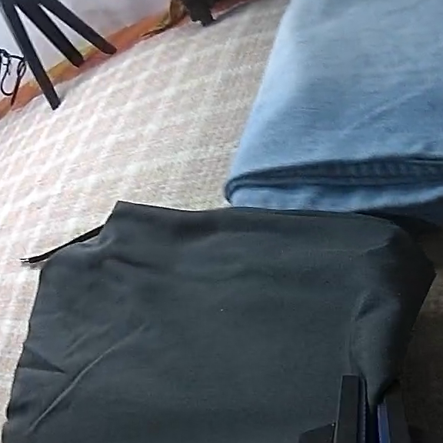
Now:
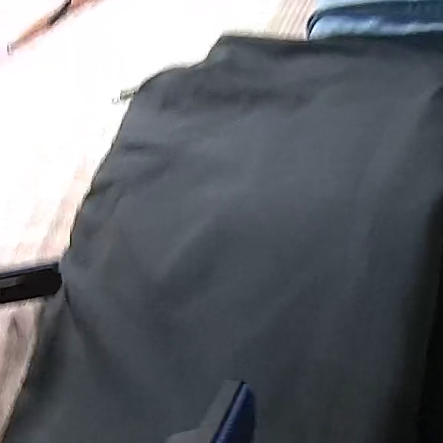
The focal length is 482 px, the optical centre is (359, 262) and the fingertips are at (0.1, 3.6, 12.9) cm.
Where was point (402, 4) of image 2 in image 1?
[342, 165]
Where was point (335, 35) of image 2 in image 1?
[257, 211]
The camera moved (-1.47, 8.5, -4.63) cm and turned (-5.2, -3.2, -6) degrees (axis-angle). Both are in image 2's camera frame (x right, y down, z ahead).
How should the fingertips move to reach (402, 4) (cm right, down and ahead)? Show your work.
Match in image 1: (342, 165)
Lens distortion: too large to triangulate
Depth by eye ≈ 23.7 cm
Right of the camera ≈ 2.4 cm
Down from the camera ≈ -14.3 cm
From the fingertips = (right, down, depth) - fingertips = (2.4, -14.3, 23.7) - (0.1, 3.6, 12.9) = (2.3, -17.9, 10.8) cm
Between the fingers? no
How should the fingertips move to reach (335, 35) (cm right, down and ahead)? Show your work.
Match in image 1: (257, 211)
Lens distortion: too large to triangulate
Depth by eye ≈ 24.8 cm
Right of the camera ≈ -1.3 cm
Down from the camera ≈ -12.7 cm
From the fingertips = (right, down, depth) - fingertips = (-1.3, -12.7, 24.8) - (0.1, 3.6, 12.9) = (-1.4, -16.3, 11.9) cm
Between the fingers? no
